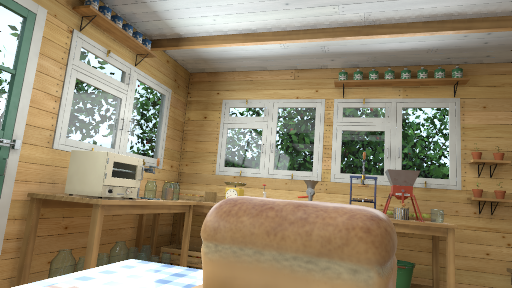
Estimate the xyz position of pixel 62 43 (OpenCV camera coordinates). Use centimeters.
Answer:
(-143.4, -74.5, 249.3)

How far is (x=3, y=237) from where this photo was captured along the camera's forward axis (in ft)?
6.909

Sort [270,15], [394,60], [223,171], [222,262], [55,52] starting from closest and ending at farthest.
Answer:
[222,262]
[55,52]
[270,15]
[394,60]
[223,171]

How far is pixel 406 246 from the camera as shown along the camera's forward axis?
3335 millimetres

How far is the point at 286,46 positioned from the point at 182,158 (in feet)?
6.134

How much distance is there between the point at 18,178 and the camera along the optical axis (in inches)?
86.68

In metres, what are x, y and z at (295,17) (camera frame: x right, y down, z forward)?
(0.335, -1.074, 2.856)

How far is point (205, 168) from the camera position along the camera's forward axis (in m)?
4.089

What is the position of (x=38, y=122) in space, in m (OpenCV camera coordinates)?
(-1.504, -0.149, 2.327)

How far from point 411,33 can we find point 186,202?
242.5cm

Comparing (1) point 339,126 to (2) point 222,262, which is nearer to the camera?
(2) point 222,262

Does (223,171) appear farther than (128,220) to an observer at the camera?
Yes

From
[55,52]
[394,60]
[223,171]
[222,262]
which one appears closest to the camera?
[222,262]

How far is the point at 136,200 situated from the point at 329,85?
97.12 inches

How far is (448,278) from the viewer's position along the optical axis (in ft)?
8.717

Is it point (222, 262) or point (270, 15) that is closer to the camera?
point (222, 262)

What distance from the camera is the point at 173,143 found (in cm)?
404.4

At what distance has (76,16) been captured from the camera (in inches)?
102.70

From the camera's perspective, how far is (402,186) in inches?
113.91

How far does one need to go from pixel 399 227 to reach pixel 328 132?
1.300 m

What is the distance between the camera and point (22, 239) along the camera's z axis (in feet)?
7.355

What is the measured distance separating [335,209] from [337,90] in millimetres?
3649

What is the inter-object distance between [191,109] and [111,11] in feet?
5.470
